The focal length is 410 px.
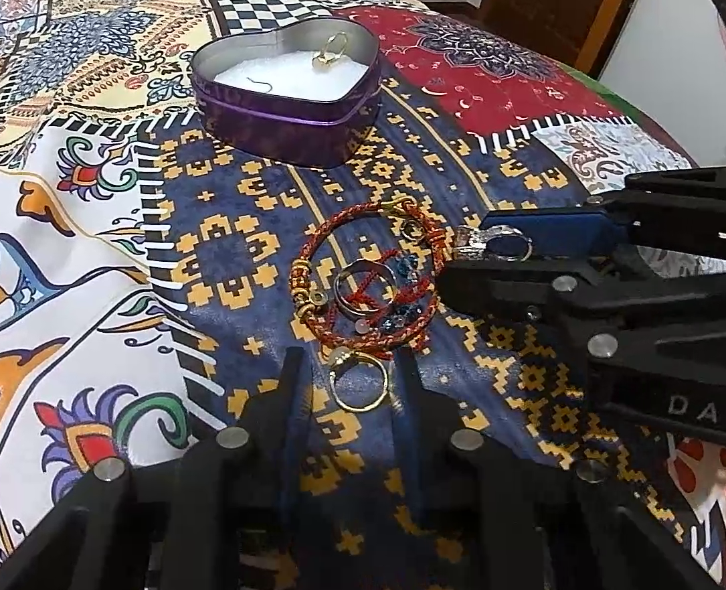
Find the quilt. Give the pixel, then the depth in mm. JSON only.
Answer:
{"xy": [16, 242], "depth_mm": 114}

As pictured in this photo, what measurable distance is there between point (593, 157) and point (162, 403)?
0.219 meters

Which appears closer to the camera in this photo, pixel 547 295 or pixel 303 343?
pixel 547 295

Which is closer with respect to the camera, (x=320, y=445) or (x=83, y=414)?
(x=83, y=414)

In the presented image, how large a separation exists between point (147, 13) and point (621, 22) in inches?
46.31

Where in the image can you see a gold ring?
(360, 384)

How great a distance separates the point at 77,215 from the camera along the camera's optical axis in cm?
14.4

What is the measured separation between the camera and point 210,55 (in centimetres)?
18.2

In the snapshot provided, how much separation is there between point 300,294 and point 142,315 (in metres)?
0.054

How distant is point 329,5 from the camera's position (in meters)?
0.302

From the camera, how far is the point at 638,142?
0.209 meters

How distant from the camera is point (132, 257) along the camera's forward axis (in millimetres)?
141

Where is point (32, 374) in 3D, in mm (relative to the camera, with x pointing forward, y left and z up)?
(81, 87, -23)

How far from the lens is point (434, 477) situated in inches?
2.98

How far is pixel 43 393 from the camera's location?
0.079 m

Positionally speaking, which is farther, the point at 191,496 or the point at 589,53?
the point at 589,53

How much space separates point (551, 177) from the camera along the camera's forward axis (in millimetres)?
178

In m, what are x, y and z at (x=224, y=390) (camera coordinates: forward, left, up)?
(0.106, 0.038, -0.027)

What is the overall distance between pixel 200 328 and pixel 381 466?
0.224 ft
